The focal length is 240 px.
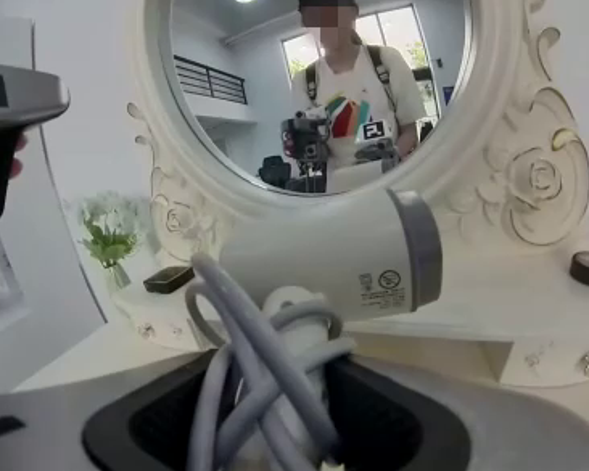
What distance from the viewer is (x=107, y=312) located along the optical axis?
0.828 meters

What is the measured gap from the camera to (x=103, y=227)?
376mm

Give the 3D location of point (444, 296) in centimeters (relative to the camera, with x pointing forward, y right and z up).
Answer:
(22.2, 15.1, -6.1)

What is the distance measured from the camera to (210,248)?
0.399 m

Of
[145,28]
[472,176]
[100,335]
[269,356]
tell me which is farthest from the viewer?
[100,335]

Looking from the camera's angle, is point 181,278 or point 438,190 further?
point 181,278

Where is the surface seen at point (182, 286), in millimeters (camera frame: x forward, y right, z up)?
(358, -177, -83)

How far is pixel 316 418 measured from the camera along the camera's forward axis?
77 millimetres

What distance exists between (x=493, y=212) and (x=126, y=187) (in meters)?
0.606

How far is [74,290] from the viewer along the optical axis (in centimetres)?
70.2

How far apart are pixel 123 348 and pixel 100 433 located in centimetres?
44.6

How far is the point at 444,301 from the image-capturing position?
214 millimetres

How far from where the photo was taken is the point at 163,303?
0.315 m

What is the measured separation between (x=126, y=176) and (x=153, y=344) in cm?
33.4

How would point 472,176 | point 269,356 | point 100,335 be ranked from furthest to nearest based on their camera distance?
point 100,335, point 472,176, point 269,356

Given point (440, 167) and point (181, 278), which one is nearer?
point (440, 167)

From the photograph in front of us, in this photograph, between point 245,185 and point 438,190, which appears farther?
point 245,185

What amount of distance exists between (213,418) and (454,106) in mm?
328

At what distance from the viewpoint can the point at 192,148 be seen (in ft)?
1.106

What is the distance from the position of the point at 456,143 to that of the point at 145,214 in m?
0.509

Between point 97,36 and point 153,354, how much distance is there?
0.663 m

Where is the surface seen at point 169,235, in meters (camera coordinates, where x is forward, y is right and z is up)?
(0.411, -0.229, 0.000)

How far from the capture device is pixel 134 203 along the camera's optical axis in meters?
0.421
